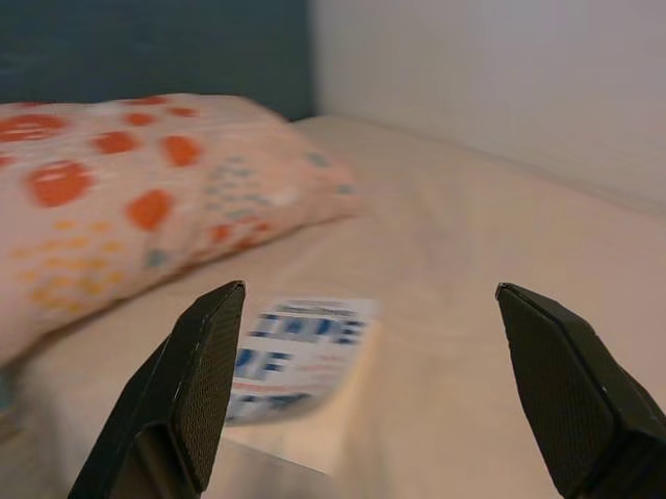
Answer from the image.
Which is farther out, point (21, 119) or point (326, 326)?
[1] point (21, 119) [2] point (326, 326)
1
distance from camera to point (169, 382)?
[1] 71 mm [2] 35 mm
1
Which is closest to the camera between point (203, 227) and point (91, 378)?
[1] point (91, 378) [2] point (203, 227)
1
Can you tell if point (127, 274) is more than 200 mm away from the camera?
[1] Yes [2] No
1
What's the z-distance of point (347, 299) from the camera?
[1] 504 mm [2] 235 mm [3] 344 mm
1
Could you tell me how far apart point (169, 382) and point (347, 299) really are?
[1] 800 mm [2] 437 mm [3] 239 mm [4] 130 mm
2
Estimate the distance that separates point (127, 274) and point (203, 227).
[1] 219 mm [2] 154 mm [3] 311 mm [4] 108 mm
4
